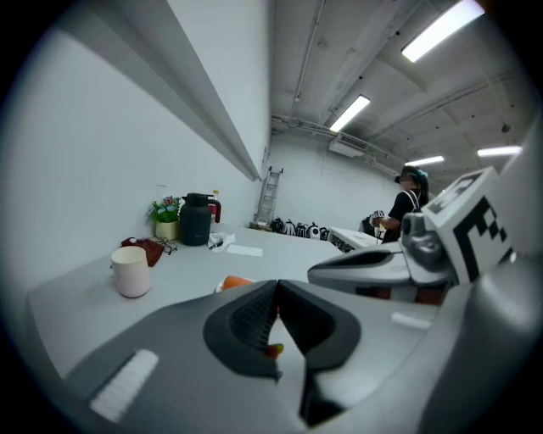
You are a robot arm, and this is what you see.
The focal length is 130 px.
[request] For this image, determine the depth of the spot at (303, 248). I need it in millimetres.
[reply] 694 millimetres
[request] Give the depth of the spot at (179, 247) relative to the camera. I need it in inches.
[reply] 17.4 inches
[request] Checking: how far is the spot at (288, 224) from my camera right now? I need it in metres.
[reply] 3.172 metres
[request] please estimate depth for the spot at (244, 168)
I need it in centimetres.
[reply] 184.9 centimetres
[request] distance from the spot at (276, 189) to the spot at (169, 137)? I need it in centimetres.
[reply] 308.8 centimetres
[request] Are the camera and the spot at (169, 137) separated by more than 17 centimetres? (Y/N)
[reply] Y
